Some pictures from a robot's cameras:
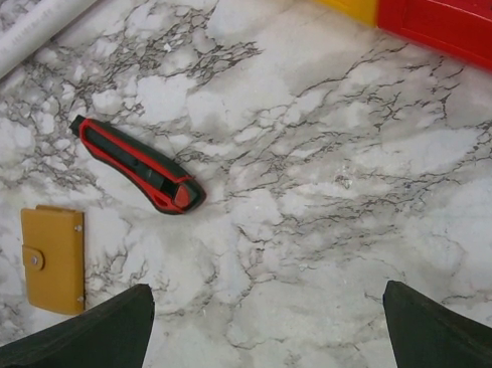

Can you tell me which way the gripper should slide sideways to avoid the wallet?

right

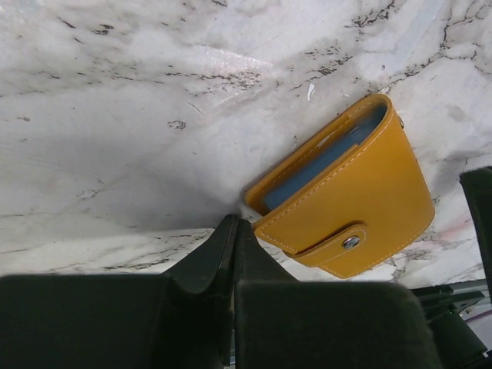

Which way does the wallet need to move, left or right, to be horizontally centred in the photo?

left

